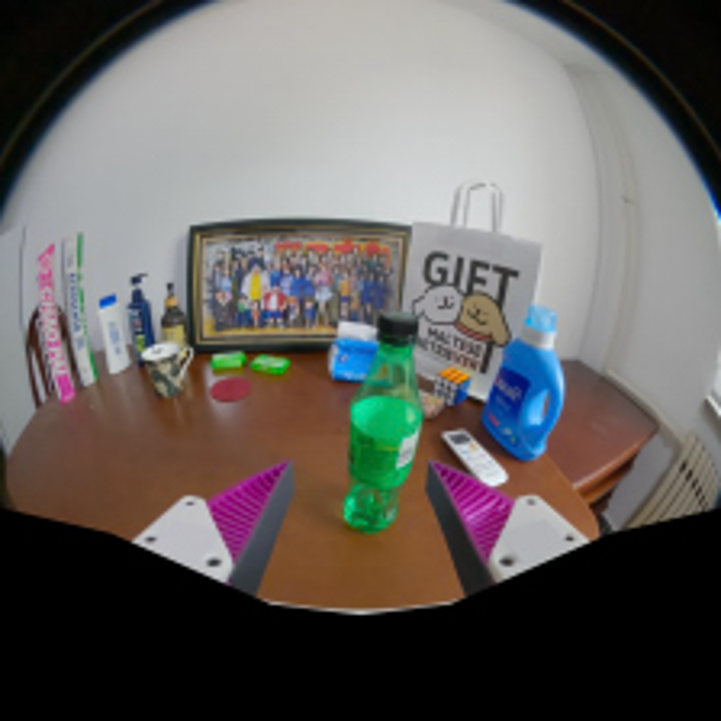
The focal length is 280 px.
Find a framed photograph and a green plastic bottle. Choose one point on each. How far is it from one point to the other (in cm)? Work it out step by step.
Framed photograph: pixel (252, 284), depth ≈ 68.0 cm
Green plastic bottle: pixel (387, 410), depth ≈ 21.7 cm
Offset across the image ≈ 38.3 cm
Depth offset = 68.0 - 21.7 = 46.3 cm
Straight-line distance = √(offset across the image² + depth offset²) = √(38.3² + 46.3²) = 60.1 cm
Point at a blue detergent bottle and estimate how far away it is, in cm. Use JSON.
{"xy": [523, 403], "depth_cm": 39.4}
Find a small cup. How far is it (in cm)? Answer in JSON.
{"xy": [165, 365], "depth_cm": 46.0}
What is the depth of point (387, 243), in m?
0.717
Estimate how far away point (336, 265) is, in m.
0.710
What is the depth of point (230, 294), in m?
0.673
